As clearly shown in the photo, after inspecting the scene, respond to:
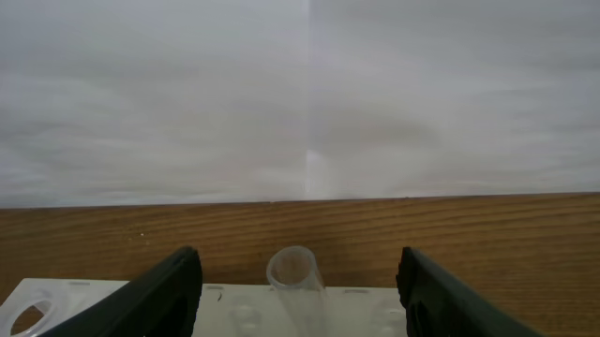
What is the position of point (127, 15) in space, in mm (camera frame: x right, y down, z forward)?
(-114, -104, 202)

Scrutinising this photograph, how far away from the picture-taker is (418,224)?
0.918 feet

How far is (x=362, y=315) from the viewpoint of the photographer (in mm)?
125

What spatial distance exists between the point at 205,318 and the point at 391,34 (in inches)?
8.11

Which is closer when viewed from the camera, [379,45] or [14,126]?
[379,45]

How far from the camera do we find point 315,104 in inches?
9.62

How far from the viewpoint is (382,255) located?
0.255 m

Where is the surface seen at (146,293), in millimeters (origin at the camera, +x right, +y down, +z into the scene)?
(-33, 27, 67)

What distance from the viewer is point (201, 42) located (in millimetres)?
214

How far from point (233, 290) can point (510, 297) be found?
0.210 metres

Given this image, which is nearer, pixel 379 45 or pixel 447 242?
pixel 379 45

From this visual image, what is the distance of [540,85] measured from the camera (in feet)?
0.780

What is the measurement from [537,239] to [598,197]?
102 mm

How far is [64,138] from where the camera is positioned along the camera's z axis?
261mm

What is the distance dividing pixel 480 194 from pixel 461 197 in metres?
0.021

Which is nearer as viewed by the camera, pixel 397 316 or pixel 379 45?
pixel 397 316

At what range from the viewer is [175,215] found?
0.295 metres

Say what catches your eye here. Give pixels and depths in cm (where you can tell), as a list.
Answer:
- rack (56, 304): 13.3 cm
- upright clear test tube (295, 275)
